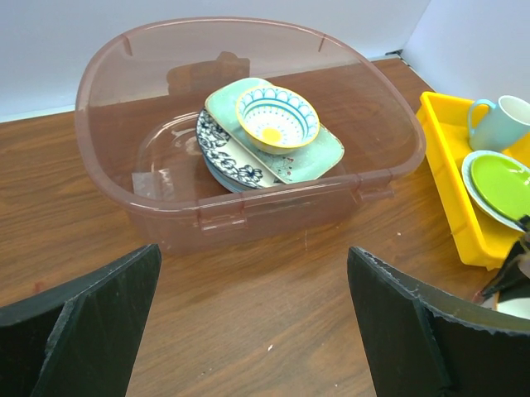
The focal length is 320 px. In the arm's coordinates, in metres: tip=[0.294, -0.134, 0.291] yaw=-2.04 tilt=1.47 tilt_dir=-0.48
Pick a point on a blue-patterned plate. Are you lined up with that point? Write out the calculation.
Blue-patterned plate: pixel (224, 152)
Spot straight below the gripper: (223, 362)
Offset right in the picture ≈ -0.025 m
Offset up in the picture ≈ 0.278 m
Picture right, in the arm's axes = (cos(yaw), sin(yaw)) = (cos(-2.04), sin(-2.04)) = (-0.452, -0.892)
Picture up, in the arm's axes = (-sin(yaw), cos(yaw)) = (0.892, -0.452)
Move = offset right * picture right + offset up * picture up = -0.025 * (-0.452, -0.892) + 0.278 * (0.892, -0.452) = (0.259, -0.103) m
Target = tip + move = (0.294, -0.134) + (0.259, -0.103) = (0.553, -0.237) m
Distance to move = sqrt(0.259^2 + (-0.103)^2) = 0.279 m
Lined up (within 0.02 m)? 0.279 >= 0.02, so no
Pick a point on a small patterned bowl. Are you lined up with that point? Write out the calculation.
Small patterned bowl: pixel (280, 123)
Spot straight below the gripper: (223, 362)
Offset right in the picture ≈ 0.057 m
Offset up in the picture ≈ 0.332 m
Picture right, in the arm's axes = (cos(yaw), sin(yaw)) = (cos(-2.04), sin(-2.04)) = (-0.452, -0.892)
Picture up, in the arm's axes = (-sin(yaw), cos(yaw)) = (0.892, -0.452)
Move = offset right * picture right + offset up * picture up = 0.057 * (-0.452, -0.892) + 0.332 * (0.892, -0.452) = (0.270, -0.201) m
Target = tip + move = (0.294, -0.134) + (0.270, -0.201) = (0.564, -0.335) m
Distance to move = sqrt(0.270^2 + (-0.201)^2) = 0.337 m
Lined up (within 0.02 m)? 0.337 >= 0.02, so no
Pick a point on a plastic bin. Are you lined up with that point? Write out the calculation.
Plastic bin: pixel (147, 83)
Spot straight below the gripper: (223, 362)
Offset right in the picture ≈ -0.149 m
Offset up in the picture ≈ 0.361 m
Picture right, in the arm's axes = (cos(yaw), sin(yaw)) = (cos(-2.04), sin(-2.04)) = (-0.452, -0.892)
Picture up, in the arm's axes = (-sin(yaw), cos(yaw)) = (0.892, -0.452)
Move = offset right * picture right + offset up * picture up = -0.149 * (-0.452, -0.892) + 0.361 * (0.892, -0.452) = (0.389, -0.030) m
Target = tip + move = (0.294, -0.134) + (0.389, -0.030) = (0.683, -0.164) m
Distance to move = sqrt(0.389^2 + (-0.030)^2) = 0.390 m
Lined up (within 0.02 m)? 0.390 >= 0.02, so no
